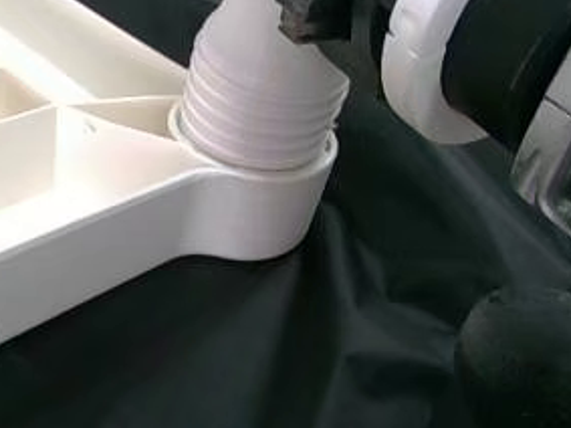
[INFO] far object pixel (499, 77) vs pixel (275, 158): pixel (275, 158)
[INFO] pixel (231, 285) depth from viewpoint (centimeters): 22.9
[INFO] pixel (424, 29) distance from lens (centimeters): 15.2
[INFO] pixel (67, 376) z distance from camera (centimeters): 19.0
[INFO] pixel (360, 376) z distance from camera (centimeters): 21.0
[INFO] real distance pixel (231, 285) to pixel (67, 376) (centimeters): 5.6
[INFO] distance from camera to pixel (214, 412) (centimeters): 19.1
